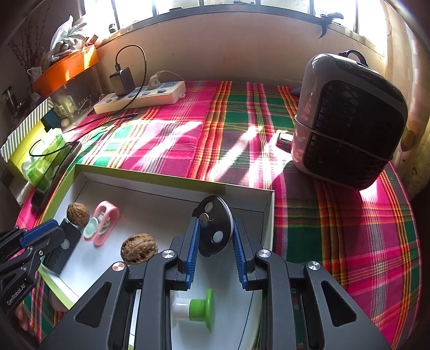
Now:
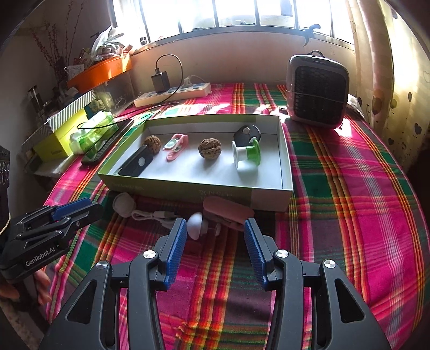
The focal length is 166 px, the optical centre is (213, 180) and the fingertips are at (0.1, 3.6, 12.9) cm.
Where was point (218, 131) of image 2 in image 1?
[169, 196]
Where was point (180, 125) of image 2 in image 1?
[115, 179]
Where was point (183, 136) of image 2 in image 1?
[109, 210]
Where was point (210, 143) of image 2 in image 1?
[134, 253]
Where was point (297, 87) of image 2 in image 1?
[318, 121]
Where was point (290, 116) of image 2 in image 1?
[294, 162]
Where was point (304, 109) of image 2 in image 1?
[320, 161]
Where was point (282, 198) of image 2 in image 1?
out of view
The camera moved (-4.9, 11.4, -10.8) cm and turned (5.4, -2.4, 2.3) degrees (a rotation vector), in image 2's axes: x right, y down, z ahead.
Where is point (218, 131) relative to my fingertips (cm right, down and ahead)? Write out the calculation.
In image 1: (169, 196)
Lens distortion: small
Without the rotation = (169, 196) rotated by (-5.4, 2.4, -2.3) degrees = (177, 213)
Disparity in y = 213 − 131 = 82 px
Pixels from centre = 213 − 180 = 33 px
Depth = (focal length × move down − pixels from centre × move ahead) ÷ disparity = (166 × 11.4 − 33 × (-10.8)) ÷ 82 = (1892.4 − (-356.4)) ÷ 82 = 2248.8 ÷ 82 = 27.4 cm
Right of the camera ≈ 0.8 cm
Down from the camera ≈ -8.3 cm
From the fingertips = (right, down, depth) − fingertips = (0.8, -8.3, 27.4) − (0.1, 3.6, 12.9) = (0.7, -11.9, 14.5) cm
Between the fingers? no
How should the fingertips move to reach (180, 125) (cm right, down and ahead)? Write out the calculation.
In image 1: (115, 179)
Lens distortion: significant, but it mostly cancels in the depth
Without the rotation = (115, 179) rotated by (-5.4, 2.4, -2.3) degrees = (124, 198)
Disparity in y = 198 − 125 = 73 px
Pixels from centre = 198 − 180 = 18 px
Depth = (focal length × move down − pixels from centre × move ahead) ÷ disparity = (166 × 11.4 − 18 × (-10.8)) ÷ 73 = (1892.4 − (-194.4)) ÷ 73 = 2086.8 ÷ 73 = 28.6 cm
Right of the camera ≈ -6.0 cm
Down from the camera ≈ -10.0 cm
From the fingertips = (right, down, depth) − fingertips = (-6.0, -10.0, 28.6) − (0.1, 3.6, 12.9) = (-6.1, -13.6, 15.7) cm
Between the fingers? no
